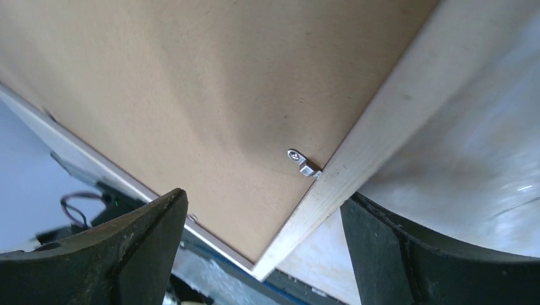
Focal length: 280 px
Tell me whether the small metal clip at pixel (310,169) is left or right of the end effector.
It's right for the small metal clip at pixel (310,169).

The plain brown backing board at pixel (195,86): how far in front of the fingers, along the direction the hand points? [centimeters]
Roughly 4.5 cm.

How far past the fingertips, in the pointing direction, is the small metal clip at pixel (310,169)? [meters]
Around 0.006 m forward.

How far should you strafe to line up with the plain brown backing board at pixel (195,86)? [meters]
Looks like 0.036 m to the left.

